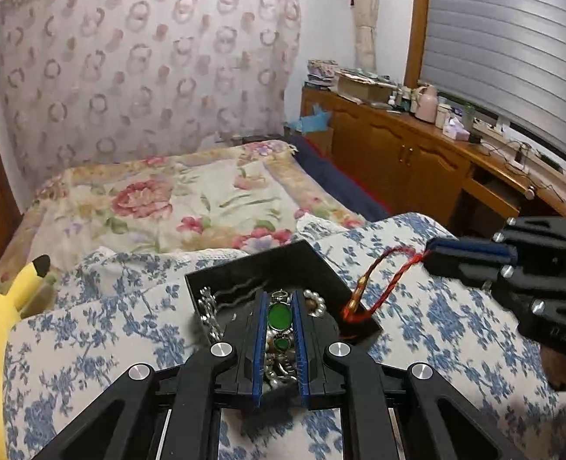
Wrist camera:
depth from camera for the point at [186, 194]
Reply in plain English. It's 97.1 cm away.
From this vantage point, how far off is the point at [156, 87]? Reply in plain English. Approximately 151.6 cm.
Between the point at [478, 139] and the point at [184, 207], which is further from where the shot was taken? Reply in plain English. I think the point at [478, 139].
Of the point at [95, 252] and the point at [234, 164], which one is farther from the camera? Reply in plain English. That would be the point at [234, 164].
Tell me the distance from the viewpoint to the point at [259, 434]. Reply in plain English. The depth is 17.0 cm.
